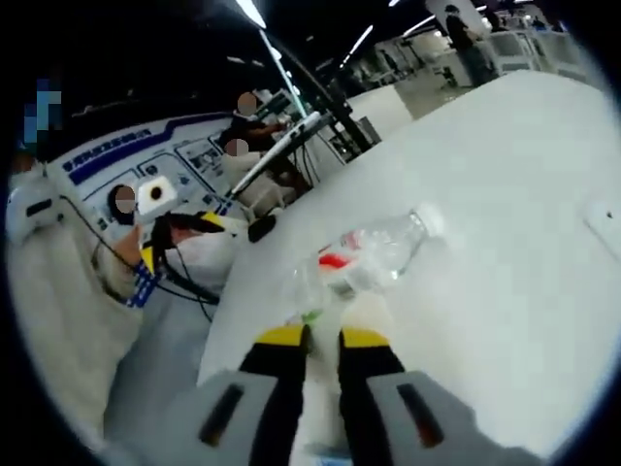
proximity winner the spot at x=229, y=162 vs the spot at x=423, y=76:
the spot at x=229, y=162
depth reading for the spot at x=251, y=187:
1.54 m
the spot at x=274, y=234 depth:
0.48 m
Euclidean distance the spot at x=346, y=69 to the spot at x=381, y=74:
0.90 m
the spot at x=346, y=69 observed depth:
3.85 m
depth of the spot at x=381, y=74:
3.80 m
direct distance the spot at x=423, y=76–the spot at x=229, y=162:
4.84 m
